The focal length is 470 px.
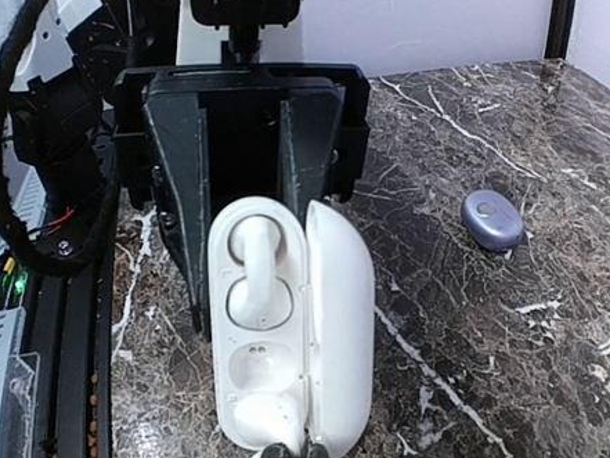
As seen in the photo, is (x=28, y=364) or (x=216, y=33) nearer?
(x=216, y=33)

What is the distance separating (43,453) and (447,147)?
1.538 feet

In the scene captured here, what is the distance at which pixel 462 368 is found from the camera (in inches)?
11.71

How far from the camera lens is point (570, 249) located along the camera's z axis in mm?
371

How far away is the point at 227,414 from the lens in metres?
0.11

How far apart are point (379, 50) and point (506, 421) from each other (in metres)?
0.56

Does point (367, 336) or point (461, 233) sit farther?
point (461, 233)

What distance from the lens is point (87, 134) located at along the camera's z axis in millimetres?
415

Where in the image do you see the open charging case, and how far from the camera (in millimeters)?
(332, 306), 101 millimeters

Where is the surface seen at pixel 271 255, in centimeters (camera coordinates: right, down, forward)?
(-0.8, 0.6, 10.9)

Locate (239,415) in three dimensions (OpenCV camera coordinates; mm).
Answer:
(-16, 47, 111)

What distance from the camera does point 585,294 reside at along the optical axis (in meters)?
0.33

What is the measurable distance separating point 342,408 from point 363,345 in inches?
0.60

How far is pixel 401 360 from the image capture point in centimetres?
30.7

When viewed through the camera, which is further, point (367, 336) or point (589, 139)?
point (589, 139)

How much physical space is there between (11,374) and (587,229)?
50.4 centimetres

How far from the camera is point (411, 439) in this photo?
0.26m

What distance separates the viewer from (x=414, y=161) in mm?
477

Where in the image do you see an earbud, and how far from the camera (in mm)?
(256, 417), 109 mm
